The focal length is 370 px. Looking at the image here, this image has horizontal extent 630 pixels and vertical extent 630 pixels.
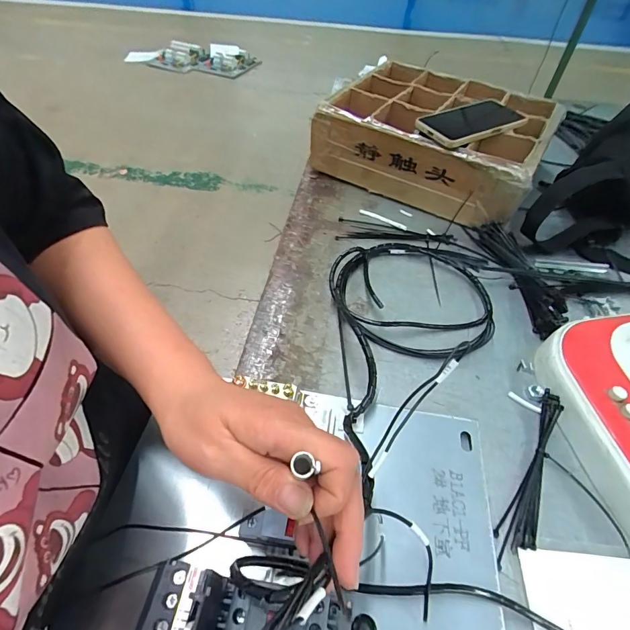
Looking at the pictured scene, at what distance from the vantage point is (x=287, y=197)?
164.5cm

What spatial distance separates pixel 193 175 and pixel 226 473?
1715 millimetres

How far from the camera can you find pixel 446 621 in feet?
0.866

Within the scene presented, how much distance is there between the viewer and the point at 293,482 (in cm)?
20.0

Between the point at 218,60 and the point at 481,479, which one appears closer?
the point at 481,479

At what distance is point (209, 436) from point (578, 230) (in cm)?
58.8

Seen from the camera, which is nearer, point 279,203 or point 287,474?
point 287,474

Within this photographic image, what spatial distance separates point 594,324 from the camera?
41.0 centimetres

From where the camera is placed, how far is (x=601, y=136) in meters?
0.600

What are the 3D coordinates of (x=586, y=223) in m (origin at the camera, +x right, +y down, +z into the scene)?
(0.393, -0.132, 0.542)

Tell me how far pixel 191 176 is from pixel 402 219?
1386 millimetres

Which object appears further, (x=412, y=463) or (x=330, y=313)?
(x=330, y=313)

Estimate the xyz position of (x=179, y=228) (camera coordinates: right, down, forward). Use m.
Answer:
(-0.543, -0.346, 1.503)

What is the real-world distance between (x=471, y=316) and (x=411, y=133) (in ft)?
0.919

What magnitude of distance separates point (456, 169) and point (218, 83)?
7.687 ft

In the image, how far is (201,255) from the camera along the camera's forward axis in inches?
56.11

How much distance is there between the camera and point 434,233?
0.550 metres

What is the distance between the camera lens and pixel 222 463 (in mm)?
202

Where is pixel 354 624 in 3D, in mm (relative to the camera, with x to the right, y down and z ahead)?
(28, 218, 264)

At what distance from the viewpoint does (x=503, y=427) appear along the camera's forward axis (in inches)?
14.79

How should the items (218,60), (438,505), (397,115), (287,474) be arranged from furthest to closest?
(218,60), (397,115), (438,505), (287,474)

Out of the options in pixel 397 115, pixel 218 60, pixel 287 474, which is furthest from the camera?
pixel 218 60

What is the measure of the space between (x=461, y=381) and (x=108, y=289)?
1.129 ft
